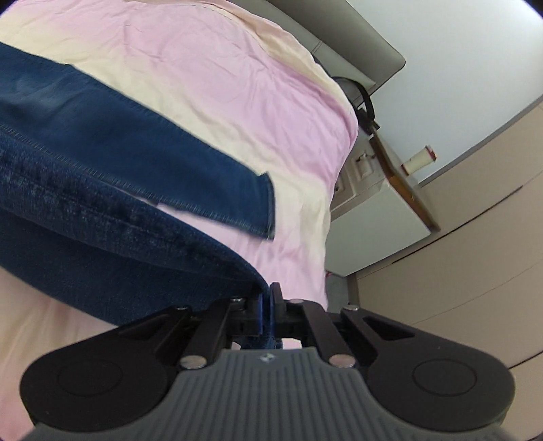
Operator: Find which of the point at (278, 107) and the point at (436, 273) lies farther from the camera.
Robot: point at (436, 273)
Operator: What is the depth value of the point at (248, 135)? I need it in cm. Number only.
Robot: 54.4
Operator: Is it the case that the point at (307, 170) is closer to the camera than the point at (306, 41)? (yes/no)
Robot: Yes
